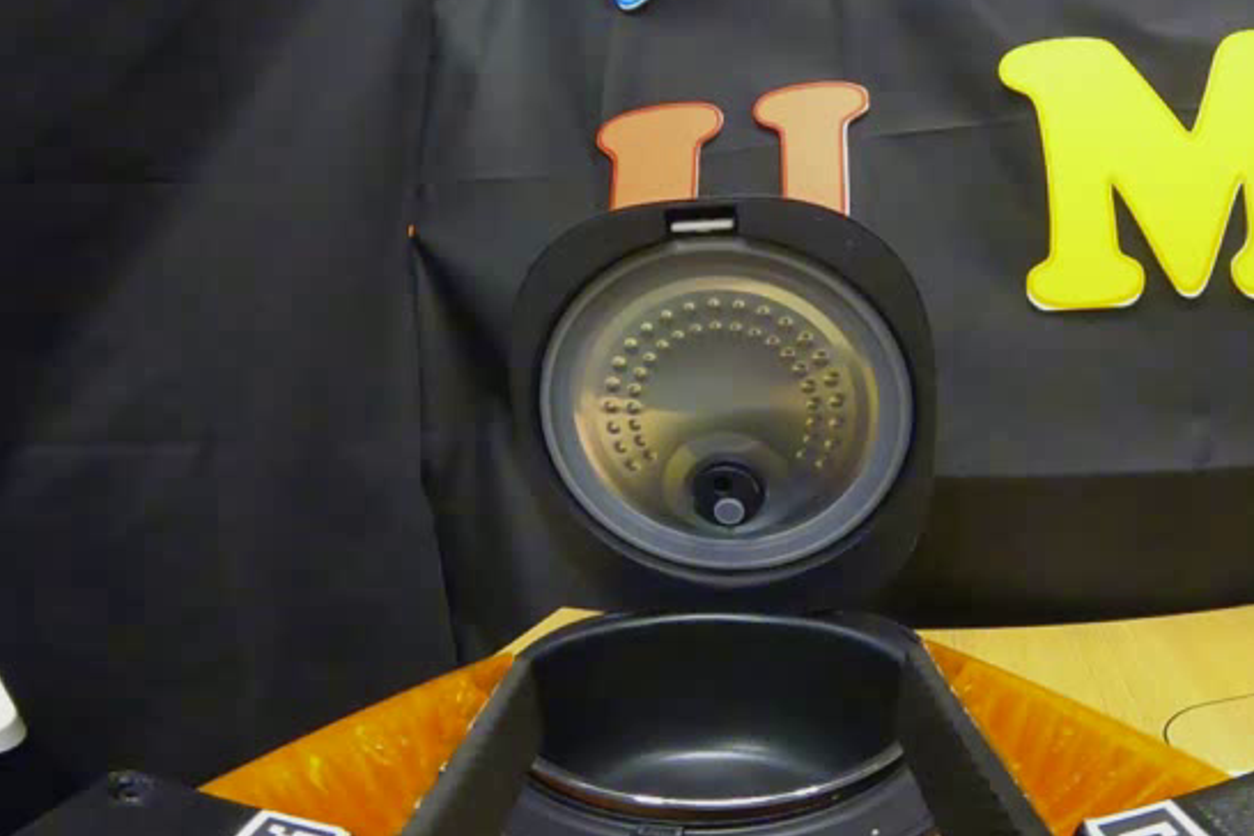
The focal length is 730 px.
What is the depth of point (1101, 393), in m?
0.575
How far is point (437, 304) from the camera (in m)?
0.832
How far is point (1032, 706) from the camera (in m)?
0.109
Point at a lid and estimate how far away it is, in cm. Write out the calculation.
Location: (717, 357)
Edges: (513, 403), (929, 403)
Apparent size = 929 - 513 = 416 px
True size: about 21.0 cm
Distance from the camera = focal length * true size / apparent size = 730 * 21.0 / 416 = 36.9 cm
